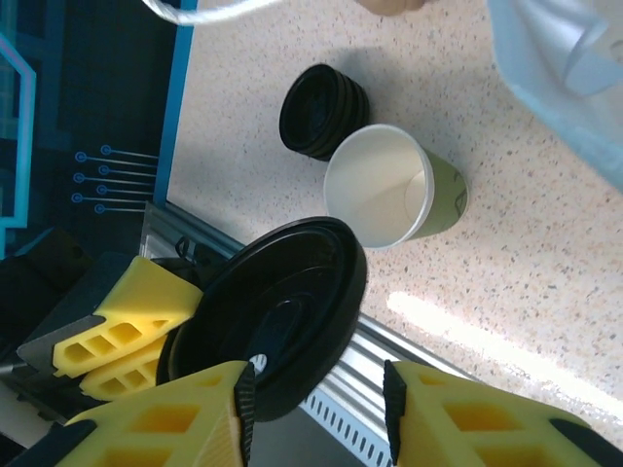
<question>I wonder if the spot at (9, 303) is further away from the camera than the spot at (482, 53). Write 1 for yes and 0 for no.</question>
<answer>0</answer>
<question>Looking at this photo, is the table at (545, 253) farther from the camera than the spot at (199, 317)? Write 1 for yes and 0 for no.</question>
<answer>1</answer>
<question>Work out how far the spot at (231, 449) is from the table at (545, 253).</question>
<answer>about 293 millimetres</answer>
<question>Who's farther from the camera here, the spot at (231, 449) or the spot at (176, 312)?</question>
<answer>the spot at (176, 312)</answer>
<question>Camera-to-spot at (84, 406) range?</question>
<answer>about 178 millimetres</answer>
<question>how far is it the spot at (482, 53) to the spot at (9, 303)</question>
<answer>about 370 millimetres</answer>
